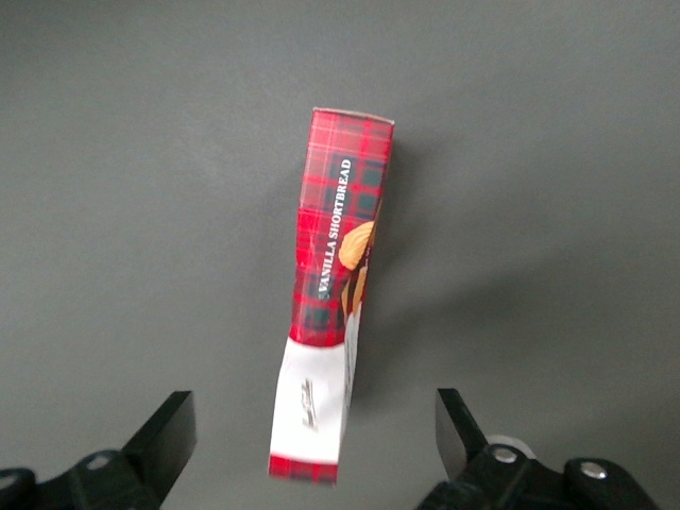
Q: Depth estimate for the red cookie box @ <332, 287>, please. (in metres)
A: Estimated at 0.203 m.
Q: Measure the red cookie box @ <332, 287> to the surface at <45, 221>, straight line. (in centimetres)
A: approx 26.2 cm
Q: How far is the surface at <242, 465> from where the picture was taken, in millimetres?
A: I'd say 348 mm.
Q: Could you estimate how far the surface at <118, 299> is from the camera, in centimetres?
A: 32.9 cm or so.
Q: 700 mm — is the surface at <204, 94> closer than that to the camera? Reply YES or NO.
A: YES
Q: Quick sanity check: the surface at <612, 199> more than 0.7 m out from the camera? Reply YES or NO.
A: NO
